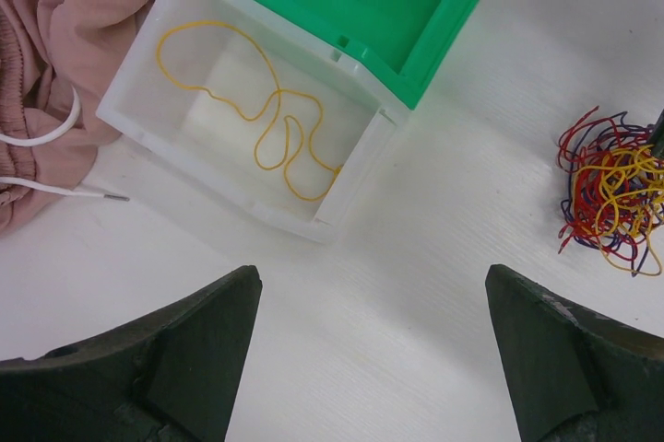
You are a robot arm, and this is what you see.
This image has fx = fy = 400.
<question>Splitting the photo into two halves along a vertical line through the gripper, is the white drawstring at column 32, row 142 found in the right or left part?</question>
<answer>left</answer>
<question>Starting from the centre of the picture, which direction leads away from the white bin at column 187, row 126, right or left?</question>
<answer>right</answer>
<question>Which border of the frame, left or right, lies furthest from the white drawstring?</question>
<answer>right</answer>
